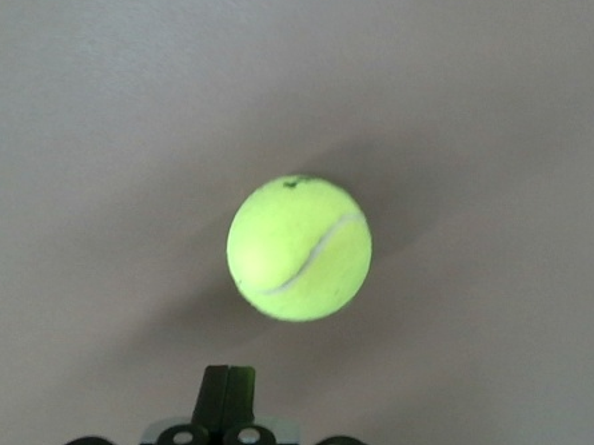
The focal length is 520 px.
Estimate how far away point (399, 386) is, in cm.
28.8
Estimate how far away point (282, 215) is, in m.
0.223
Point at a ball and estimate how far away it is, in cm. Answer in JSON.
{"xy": [299, 249], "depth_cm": 21.7}
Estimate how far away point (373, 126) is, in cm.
25.5
